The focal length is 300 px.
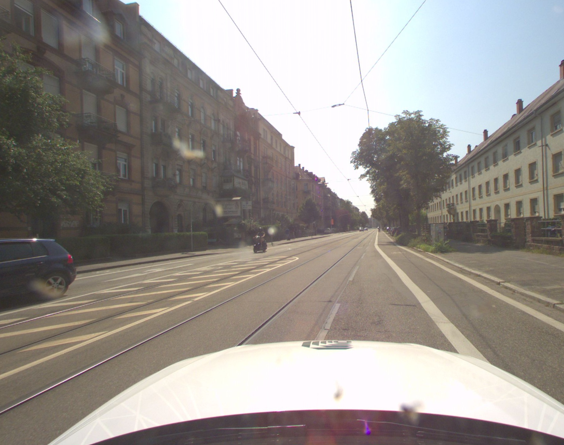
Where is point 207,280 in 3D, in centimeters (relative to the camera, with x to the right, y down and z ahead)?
(-224, 179, 978)

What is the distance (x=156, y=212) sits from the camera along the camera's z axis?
31.0 m

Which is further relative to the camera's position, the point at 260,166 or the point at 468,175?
the point at 260,166

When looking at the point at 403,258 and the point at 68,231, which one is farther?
the point at 68,231

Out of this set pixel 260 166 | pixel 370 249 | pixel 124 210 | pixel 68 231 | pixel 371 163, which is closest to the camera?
pixel 370 249

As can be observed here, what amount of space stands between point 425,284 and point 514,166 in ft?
91.1

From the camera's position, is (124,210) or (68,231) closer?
(68,231)

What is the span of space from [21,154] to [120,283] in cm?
631

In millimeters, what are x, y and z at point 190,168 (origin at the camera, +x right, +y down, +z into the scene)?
(-9233, -5529, 33097)

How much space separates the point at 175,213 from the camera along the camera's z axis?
100 feet

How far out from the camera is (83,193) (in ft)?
48.1

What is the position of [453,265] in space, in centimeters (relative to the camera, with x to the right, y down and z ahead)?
(671, 166, 1106)

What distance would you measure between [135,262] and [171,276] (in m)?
6.08

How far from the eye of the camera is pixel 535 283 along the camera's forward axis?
6762 millimetres

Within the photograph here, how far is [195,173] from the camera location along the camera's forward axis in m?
34.0

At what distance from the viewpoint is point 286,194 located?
64.8m

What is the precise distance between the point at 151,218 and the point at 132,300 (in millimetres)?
25232

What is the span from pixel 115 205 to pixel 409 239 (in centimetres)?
2231

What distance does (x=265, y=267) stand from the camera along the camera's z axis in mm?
12505

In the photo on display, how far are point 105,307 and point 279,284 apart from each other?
391 cm

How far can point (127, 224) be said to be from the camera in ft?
83.7

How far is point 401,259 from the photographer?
1277 centimetres

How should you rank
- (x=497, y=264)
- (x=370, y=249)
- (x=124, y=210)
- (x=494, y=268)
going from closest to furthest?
1. (x=494, y=268)
2. (x=497, y=264)
3. (x=370, y=249)
4. (x=124, y=210)
